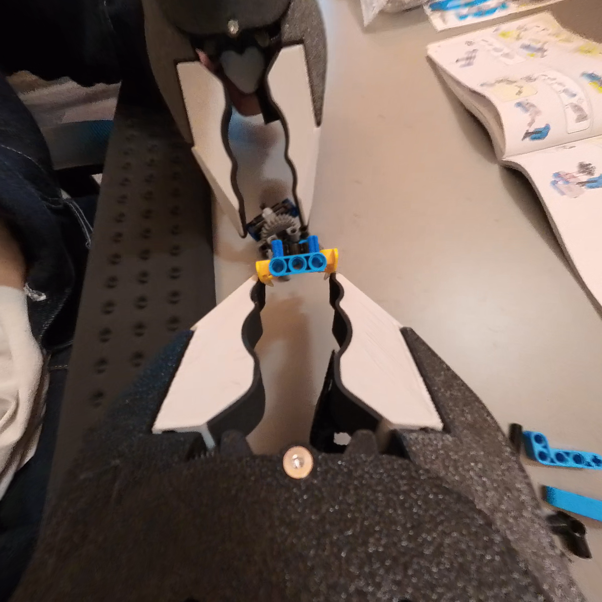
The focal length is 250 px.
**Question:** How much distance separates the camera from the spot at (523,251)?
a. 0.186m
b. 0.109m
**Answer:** a

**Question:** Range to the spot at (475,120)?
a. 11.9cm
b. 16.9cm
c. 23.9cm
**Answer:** c

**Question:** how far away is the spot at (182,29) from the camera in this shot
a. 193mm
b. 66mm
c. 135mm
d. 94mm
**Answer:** c

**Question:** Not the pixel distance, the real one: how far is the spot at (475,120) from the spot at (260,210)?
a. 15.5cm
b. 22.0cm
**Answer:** b

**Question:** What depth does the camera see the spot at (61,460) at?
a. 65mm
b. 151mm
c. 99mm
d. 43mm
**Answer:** b

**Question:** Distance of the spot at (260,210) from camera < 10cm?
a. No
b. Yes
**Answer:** a

